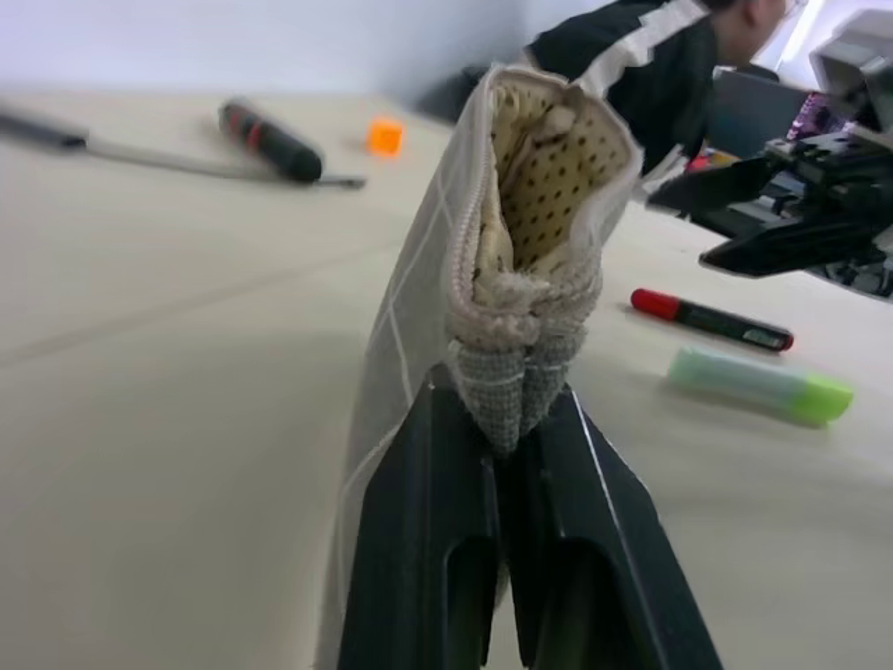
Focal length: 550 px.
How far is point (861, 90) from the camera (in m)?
0.253
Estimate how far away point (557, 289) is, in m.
0.063
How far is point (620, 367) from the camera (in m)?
0.328
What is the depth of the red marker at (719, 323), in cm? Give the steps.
True size: about 12.6 cm
Edge pixels: (631, 297), (791, 344)
Apparent size = sqrt((791 - 631)^2 + (344 - 297)^2) = 167 px
Distance from the camera = focal length * true size / apparent size = 550 * 12.6 / 167 = 41.5 cm
